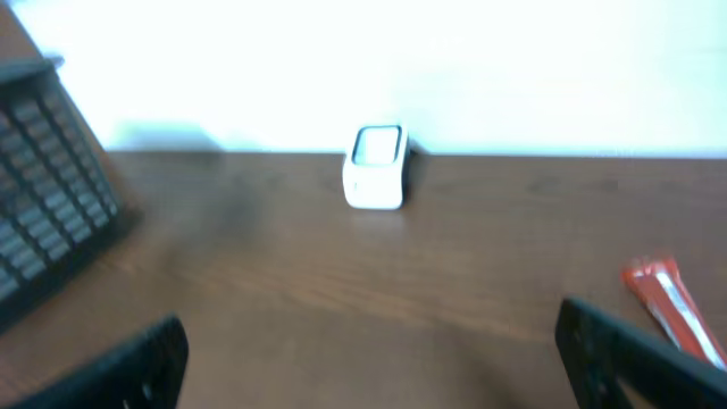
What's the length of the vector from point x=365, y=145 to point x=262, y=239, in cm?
Close to 20.8 cm.

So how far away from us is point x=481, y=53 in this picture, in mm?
I'd estimate 528 mm.

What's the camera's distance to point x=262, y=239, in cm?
55.0 cm, roughly.

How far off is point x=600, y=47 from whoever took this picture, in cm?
About 48.0 cm.

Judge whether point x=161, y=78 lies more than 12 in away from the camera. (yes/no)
Yes

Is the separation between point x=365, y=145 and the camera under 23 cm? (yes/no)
No

